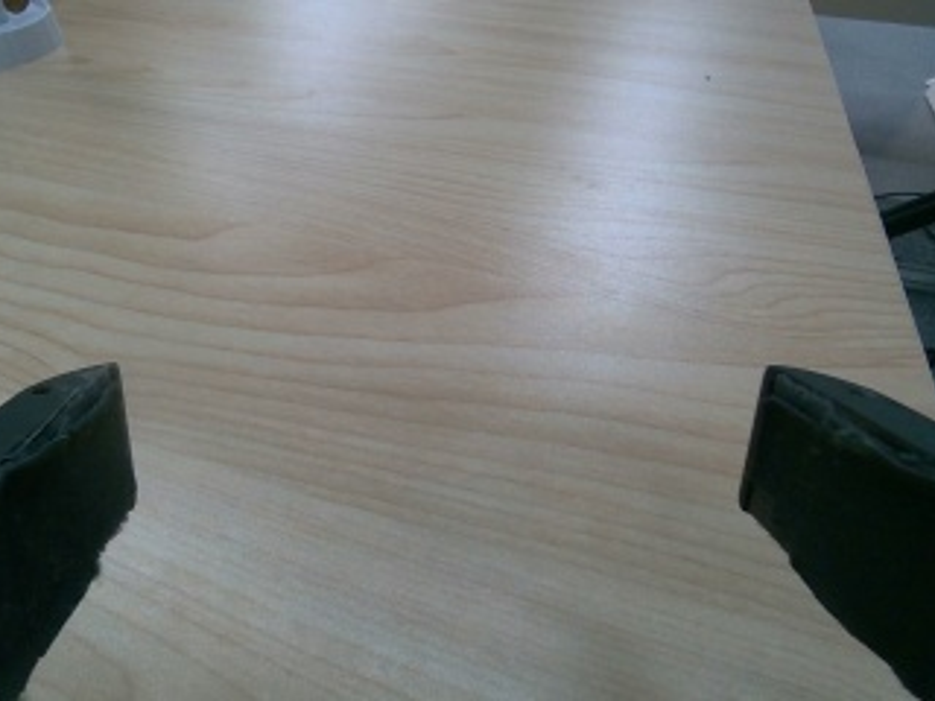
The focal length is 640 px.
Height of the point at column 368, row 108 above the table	0.000 m
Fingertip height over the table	0.036 m
